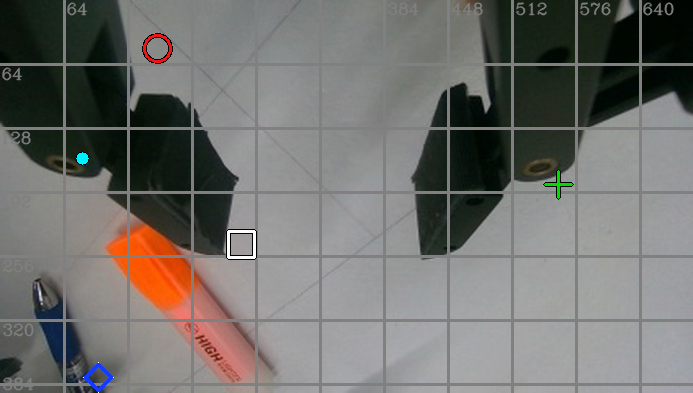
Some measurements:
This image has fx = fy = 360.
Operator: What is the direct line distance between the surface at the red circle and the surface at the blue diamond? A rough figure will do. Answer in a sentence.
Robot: The estimated distance from the surface at the blue diamond to the surface at the red circle is 0.21 m.
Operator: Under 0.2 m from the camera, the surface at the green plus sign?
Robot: yep
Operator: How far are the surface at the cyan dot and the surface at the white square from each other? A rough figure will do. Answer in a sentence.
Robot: The Euclidean distance from the surface at the cyan dot to the surface at the white square measures 0.11 m.
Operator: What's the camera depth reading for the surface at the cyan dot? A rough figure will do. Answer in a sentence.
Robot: The distance from the camera to the surface at the cyan dot is 0.07 m.
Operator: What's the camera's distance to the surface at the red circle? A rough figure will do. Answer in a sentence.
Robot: The surface at the red circle has a depth from the camera of 0.13 m.
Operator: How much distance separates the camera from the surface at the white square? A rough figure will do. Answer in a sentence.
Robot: The estimated depth of the surface at the white square from the camera is 0.17 m.
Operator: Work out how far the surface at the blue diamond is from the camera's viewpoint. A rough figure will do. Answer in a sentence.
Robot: Measured from the camera, the surface at the blue diamond is 0.22 m away.
